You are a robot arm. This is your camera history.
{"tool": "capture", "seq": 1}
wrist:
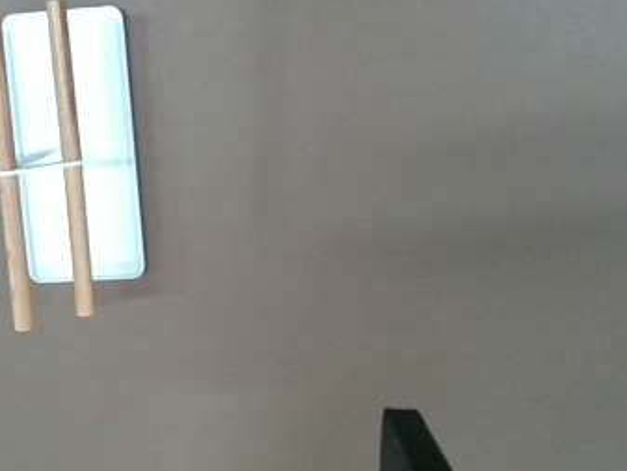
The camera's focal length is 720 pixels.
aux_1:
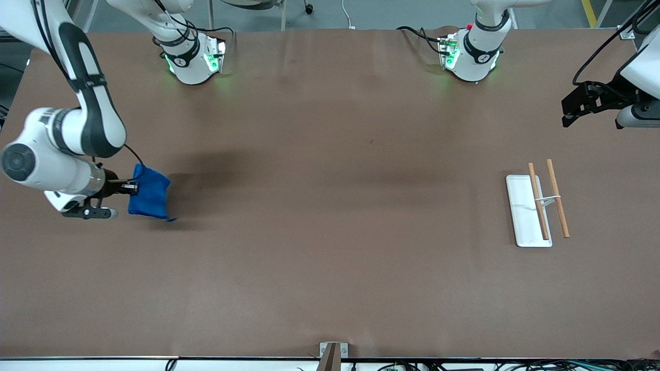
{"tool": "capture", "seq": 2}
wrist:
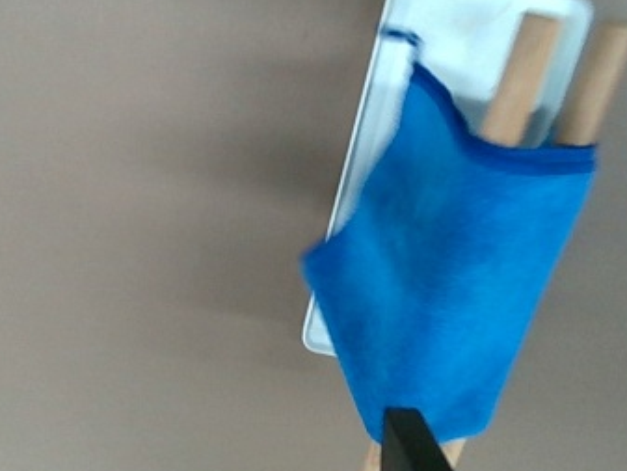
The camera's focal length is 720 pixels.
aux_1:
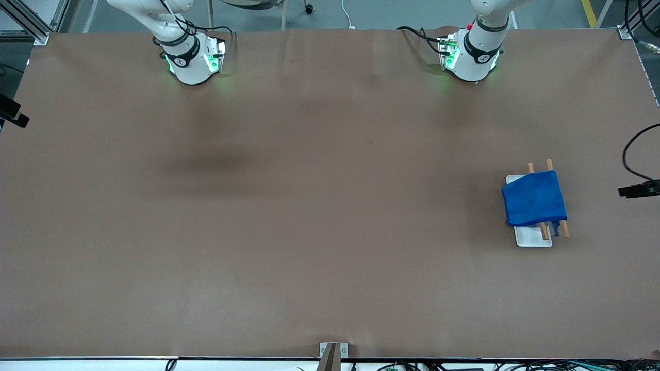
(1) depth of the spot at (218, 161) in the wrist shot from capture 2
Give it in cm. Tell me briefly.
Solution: Maybe 42.4 centimeters.
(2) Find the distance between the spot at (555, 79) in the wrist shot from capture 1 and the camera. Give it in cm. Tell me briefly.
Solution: 63.8 centimeters, roughly.
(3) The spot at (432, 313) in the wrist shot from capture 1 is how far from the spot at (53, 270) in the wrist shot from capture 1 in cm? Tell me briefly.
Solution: roughly 34.5 centimeters
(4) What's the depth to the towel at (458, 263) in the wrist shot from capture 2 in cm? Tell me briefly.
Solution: It's roughly 32.0 centimeters from the lens.
